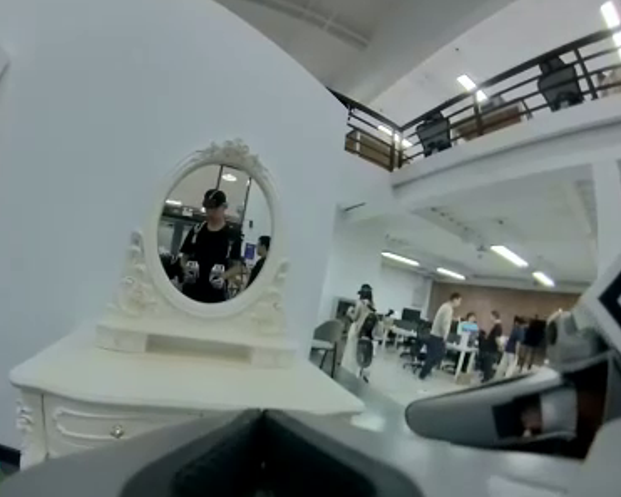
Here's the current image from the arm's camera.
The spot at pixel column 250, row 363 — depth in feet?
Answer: 2.8
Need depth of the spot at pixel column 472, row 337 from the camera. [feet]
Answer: 14.9
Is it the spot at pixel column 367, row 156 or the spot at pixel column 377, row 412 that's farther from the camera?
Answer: spot at pixel column 367, row 156
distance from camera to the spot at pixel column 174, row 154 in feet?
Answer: 2.8
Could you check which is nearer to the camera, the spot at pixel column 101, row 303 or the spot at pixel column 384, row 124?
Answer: spot at pixel column 101, row 303
